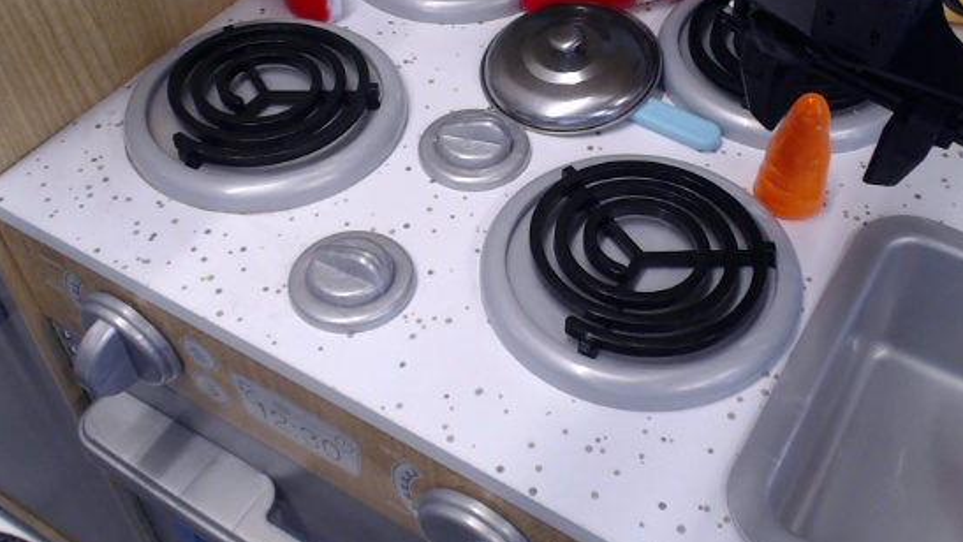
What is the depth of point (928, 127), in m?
0.36
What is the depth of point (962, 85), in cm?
35.3
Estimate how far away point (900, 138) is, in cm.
37.6
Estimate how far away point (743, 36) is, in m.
0.39
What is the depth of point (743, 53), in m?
0.40
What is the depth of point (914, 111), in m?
0.37
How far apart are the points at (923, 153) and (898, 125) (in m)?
0.01
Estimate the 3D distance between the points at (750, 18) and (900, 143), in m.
0.07
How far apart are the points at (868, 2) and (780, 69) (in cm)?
7.9
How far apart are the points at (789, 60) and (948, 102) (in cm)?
7.3
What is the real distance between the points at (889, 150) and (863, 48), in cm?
4.8
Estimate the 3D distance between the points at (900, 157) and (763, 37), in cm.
6.5
